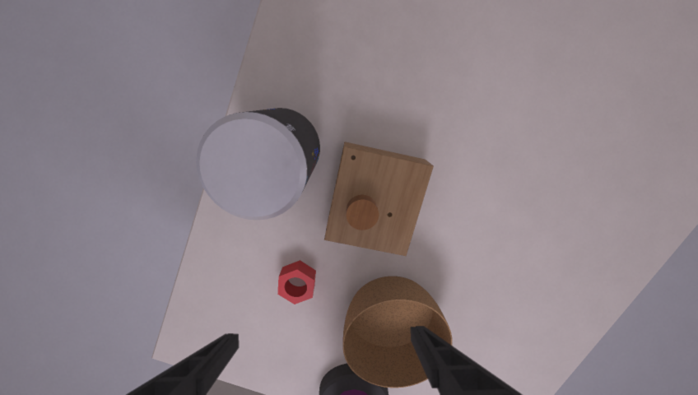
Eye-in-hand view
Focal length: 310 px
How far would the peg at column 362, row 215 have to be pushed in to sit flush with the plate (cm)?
1.5 cm.
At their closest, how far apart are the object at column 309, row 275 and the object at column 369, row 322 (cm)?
4.1 cm.
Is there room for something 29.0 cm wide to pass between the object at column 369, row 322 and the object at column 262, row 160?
No.
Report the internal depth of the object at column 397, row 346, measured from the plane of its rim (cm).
5.0 cm.
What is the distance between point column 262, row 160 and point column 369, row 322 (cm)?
25.4 cm.
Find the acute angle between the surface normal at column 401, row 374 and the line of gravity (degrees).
87 deg.
